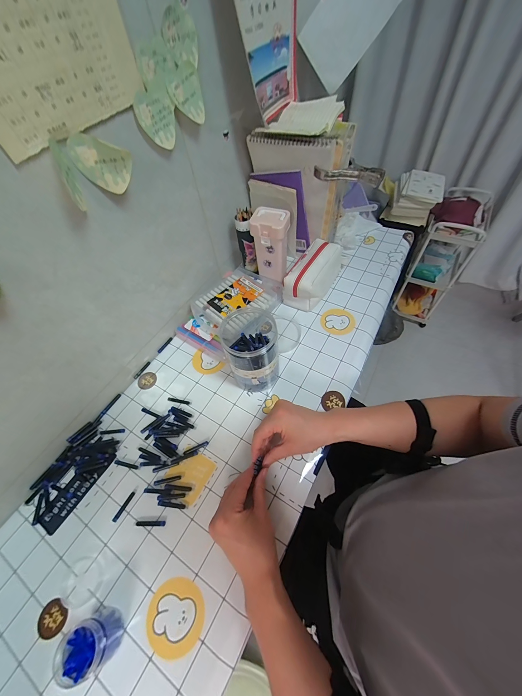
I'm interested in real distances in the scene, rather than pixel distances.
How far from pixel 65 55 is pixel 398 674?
2.302 ft

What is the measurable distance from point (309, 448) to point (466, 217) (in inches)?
55.61

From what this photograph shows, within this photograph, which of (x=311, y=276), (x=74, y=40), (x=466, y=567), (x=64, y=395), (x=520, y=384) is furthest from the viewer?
(x=520, y=384)

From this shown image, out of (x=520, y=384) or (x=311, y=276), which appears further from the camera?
(x=520, y=384)

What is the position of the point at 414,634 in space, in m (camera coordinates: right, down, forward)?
(0.140, 0.262, 0.230)

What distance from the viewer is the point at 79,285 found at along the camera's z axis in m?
0.384

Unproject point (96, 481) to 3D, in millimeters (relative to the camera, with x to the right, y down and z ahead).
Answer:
(-293, 238, 449)

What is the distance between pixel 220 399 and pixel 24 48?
0.505m

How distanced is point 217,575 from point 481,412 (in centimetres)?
45.2

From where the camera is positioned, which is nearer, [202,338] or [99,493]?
[99,493]

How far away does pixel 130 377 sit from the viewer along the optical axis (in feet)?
1.812

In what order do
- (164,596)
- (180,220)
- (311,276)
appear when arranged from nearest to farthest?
(164,596) < (180,220) < (311,276)

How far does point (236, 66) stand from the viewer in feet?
1.447

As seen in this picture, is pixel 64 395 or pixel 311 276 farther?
pixel 311 276

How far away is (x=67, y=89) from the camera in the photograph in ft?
0.930

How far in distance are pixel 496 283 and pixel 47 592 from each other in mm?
2169

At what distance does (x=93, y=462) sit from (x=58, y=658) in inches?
9.35

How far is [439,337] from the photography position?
1.514m

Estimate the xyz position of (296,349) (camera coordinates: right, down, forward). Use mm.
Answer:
(81, 3, 575)

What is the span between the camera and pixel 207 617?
34.1 cm

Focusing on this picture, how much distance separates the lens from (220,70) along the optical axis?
1.467 feet

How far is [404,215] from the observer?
115.6cm

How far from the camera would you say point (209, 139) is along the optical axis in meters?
0.485
